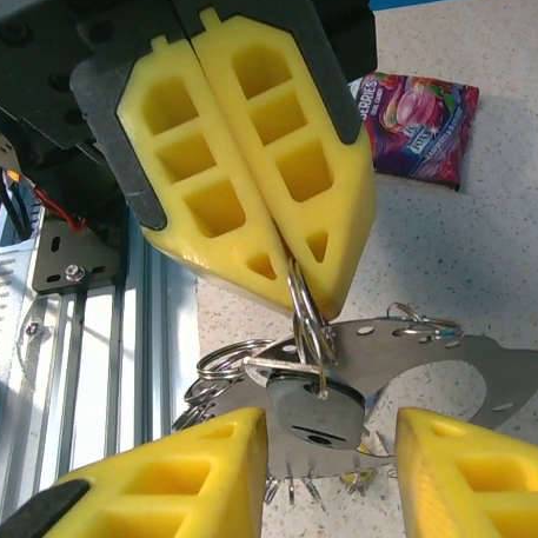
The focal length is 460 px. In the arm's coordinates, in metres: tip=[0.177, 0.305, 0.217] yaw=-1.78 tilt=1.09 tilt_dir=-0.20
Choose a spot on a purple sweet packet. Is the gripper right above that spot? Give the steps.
Purple sweet packet: at (418, 117)
Going straight down, the gripper lands at: (338, 534)
Gap right in the picture ≈ 0.078 m
Gap up in the picture ≈ 0.317 m
Picture right, in the arm's axes = (cos(yaw), sin(yaw)) = (cos(-1.78), sin(-1.78)) = (-0.208, -0.978)
Picture up, in the arm's axes = (-sin(yaw), cos(yaw)) = (0.978, -0.208)
Move = gap right × picture right + gap up × picture up = 0.078 × (-0.208, -0.978) + 0.317 × (0.978, -0.208) = (0.294, -0.142) m
Goal = tip + move = (0.177, 0.305) + (0.294, -0.142) = (0.471, 0.163) m
Length of the move = √(0.294² + (-0.142)²) = 0.326 m
Lined up (within 0.02 m)? 0.326 ≥ 0.02, so no
